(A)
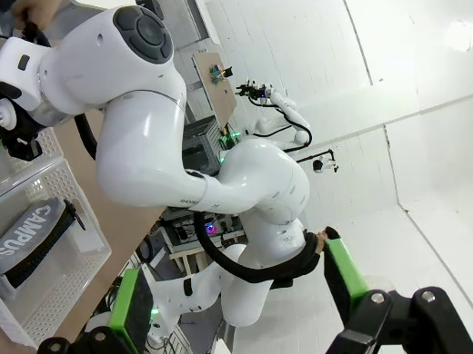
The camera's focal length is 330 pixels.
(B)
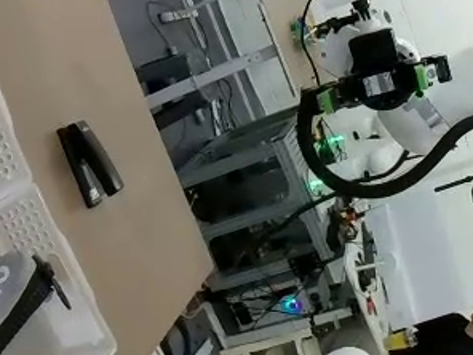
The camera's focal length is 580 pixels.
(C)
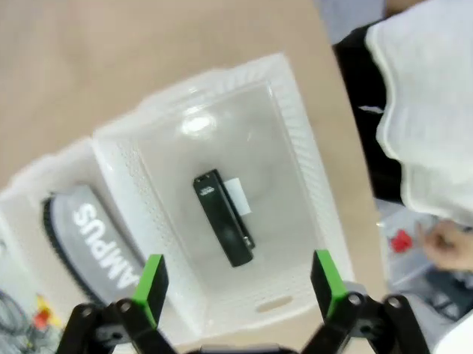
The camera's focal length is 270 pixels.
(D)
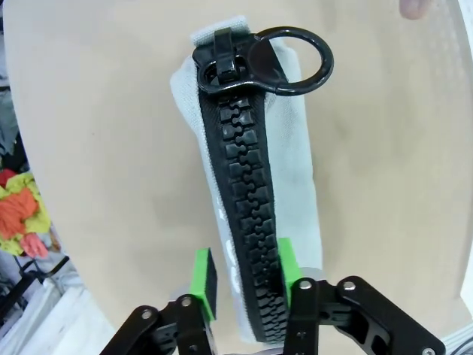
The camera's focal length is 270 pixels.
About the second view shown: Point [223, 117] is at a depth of three hundred fifty-three centimetres.
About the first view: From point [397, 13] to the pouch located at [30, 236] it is four hundred twenty-seven centimetres.
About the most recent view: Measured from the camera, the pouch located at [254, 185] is twelve centimetres away.
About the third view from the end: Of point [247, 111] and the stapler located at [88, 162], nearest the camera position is the stapler located at [88, 162].
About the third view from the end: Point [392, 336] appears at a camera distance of two hundred fifty-seven centimetres.
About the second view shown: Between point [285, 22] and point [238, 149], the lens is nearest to point [285, 22].
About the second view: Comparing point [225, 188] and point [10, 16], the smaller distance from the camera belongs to point [10, 16].
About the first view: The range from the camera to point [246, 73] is three hundred eighty-eight centimetres.
